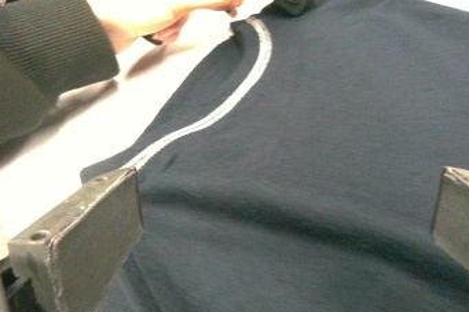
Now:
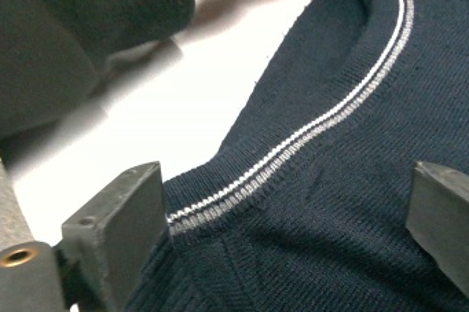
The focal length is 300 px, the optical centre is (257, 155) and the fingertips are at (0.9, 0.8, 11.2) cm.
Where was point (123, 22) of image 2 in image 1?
[66, 73]
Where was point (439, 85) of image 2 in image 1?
[272, 106]
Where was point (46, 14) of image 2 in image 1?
[14, 69]
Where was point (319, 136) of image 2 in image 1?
[182, 138]
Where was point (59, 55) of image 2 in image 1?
[22, 94]
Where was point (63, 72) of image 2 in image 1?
[25, 105]
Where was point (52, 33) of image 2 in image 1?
[18, 80]
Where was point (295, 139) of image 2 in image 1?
[166, 139]
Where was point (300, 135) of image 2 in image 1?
[171, 137]
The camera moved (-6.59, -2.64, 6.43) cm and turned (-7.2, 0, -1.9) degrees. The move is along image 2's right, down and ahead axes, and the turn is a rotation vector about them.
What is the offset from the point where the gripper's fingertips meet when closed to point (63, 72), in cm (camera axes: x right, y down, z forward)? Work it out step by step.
Match in image 1: (25, 105)
Lens distortion: too large to triangulate
Estimated depth ≈ 13.7 cm
Right of the camera = (x - centre x) * depth / focal length = (63 - 257) * 13.7 / 300 = -8.9 cm
Down from the camera = (y - centre y) * depth / focal length = (72 - 155) * 13.7 / 300 = -3.8 cm
Offset = (right, down, depth) - fingertips = (-8.9, -3.8, 13.7) - (0.9, 0.8, 11.2) = (-9.8, -4.6, 2.5) cm
Between the fingers? no
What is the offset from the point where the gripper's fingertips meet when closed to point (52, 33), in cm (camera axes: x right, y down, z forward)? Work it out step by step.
Match in image 1: (18, 80)
Lens distortion: too large to triangulate
Estimated depth ≈ 12.4 cm
Right of the camera = (x - centre x) * depth / focal length = (52 - 257) * 12.4 / 300 = -8.5 cm
Down from the camera = (y - centre y) * depth / focal length = (33 - 155) * 12.4 / 300 = -5.0 cm
Offset = (right, down, depth) - fingertips = (-8.5, -5.0, 12.4) - (0.9, 0.8, 11.2) = (-9.4, -5.8, 1.2) cm
Between the fingers? no
